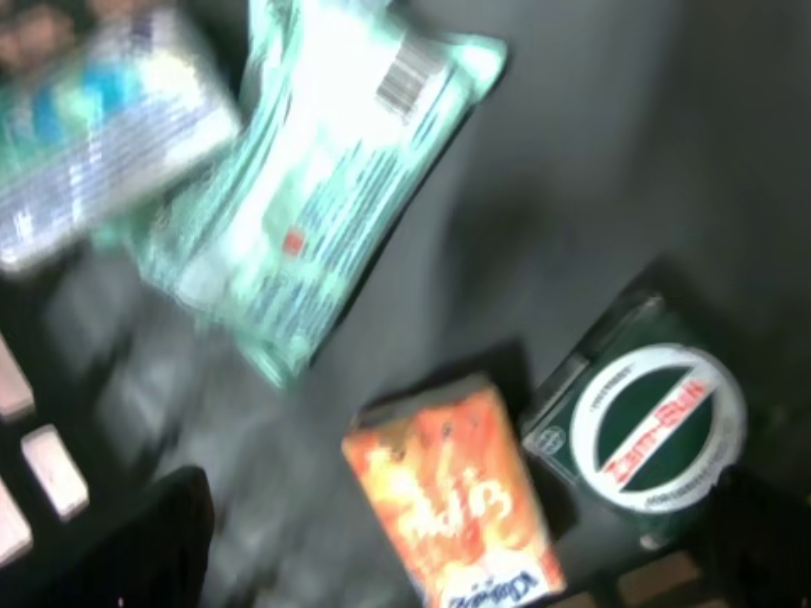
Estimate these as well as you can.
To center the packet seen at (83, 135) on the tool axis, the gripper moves 9.7 cm left and 4.9 cm up.
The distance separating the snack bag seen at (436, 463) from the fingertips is 7.5 cm.
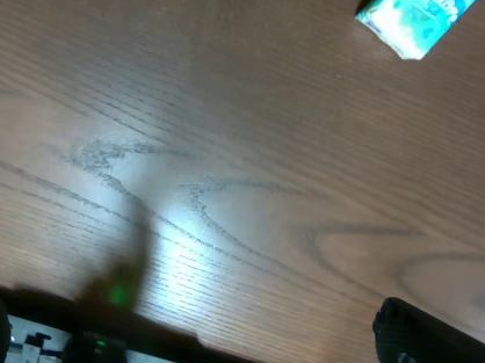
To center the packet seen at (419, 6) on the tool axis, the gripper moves 15.2 cm right and 7.1 cm up.
